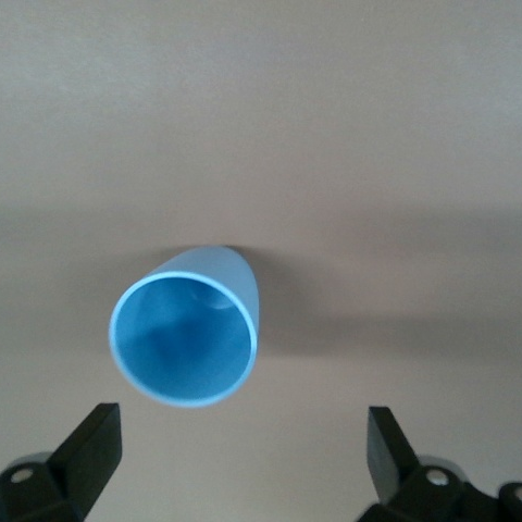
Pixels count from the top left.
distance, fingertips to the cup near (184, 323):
0.147 m
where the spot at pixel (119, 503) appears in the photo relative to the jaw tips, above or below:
below
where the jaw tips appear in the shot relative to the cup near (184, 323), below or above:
below
